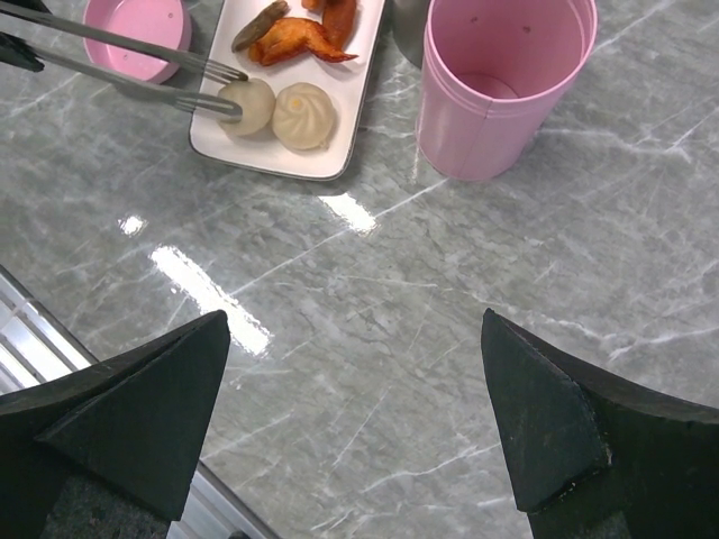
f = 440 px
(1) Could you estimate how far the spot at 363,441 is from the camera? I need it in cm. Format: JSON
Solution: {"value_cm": 39.9}
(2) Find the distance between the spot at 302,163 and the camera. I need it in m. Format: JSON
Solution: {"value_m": 0.416}
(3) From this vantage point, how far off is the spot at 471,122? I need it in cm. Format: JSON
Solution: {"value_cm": 29.9}
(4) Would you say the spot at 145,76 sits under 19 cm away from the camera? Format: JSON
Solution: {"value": false}
